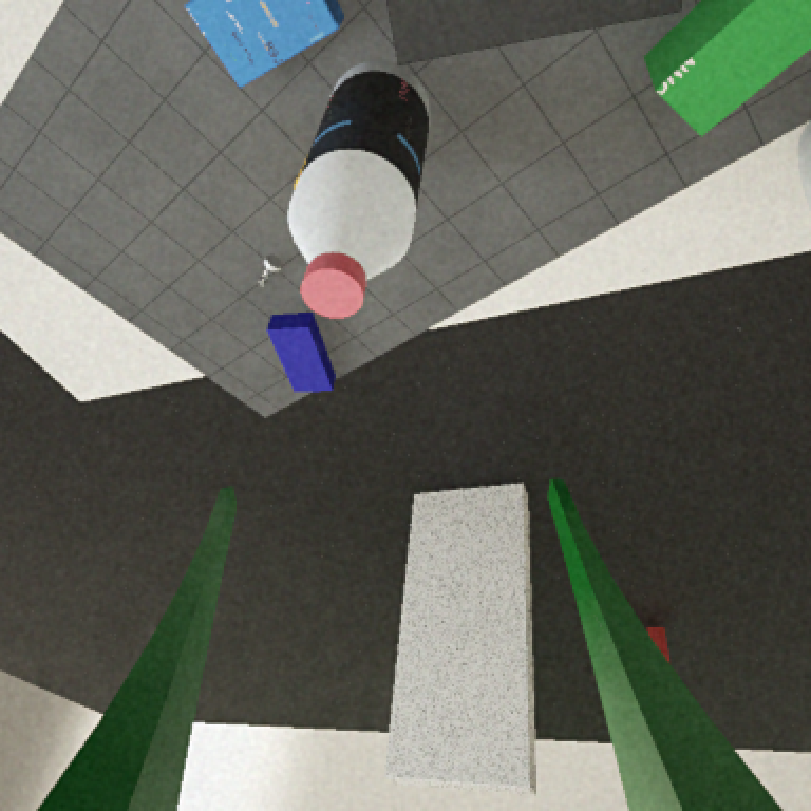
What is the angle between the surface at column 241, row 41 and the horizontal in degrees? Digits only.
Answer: 0
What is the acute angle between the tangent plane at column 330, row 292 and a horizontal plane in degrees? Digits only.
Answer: 0
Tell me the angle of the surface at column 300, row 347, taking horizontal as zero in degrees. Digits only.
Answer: 1
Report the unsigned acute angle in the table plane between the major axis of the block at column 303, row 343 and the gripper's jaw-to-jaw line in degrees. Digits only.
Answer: 80
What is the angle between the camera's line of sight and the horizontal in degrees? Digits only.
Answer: 40
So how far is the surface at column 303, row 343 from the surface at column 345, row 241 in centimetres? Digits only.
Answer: 27
